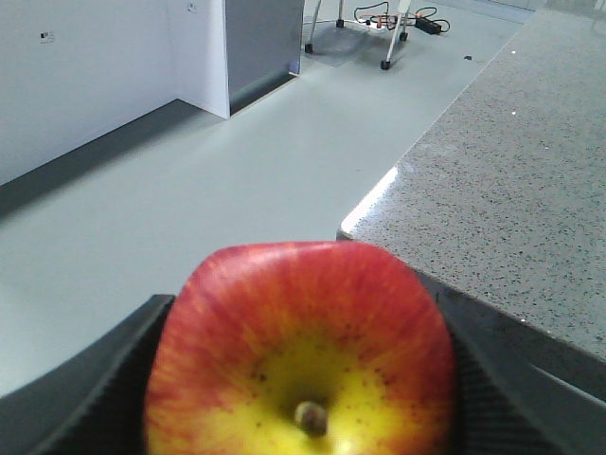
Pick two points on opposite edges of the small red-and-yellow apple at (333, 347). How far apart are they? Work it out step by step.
Actual span ~ 5.6 cm
Edge pixels: (158, 347), (451, 347)
Span in pixels = 451 - 158 = 293 px
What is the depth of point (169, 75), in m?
2.211
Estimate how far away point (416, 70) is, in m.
2.747
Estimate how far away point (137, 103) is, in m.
2.113
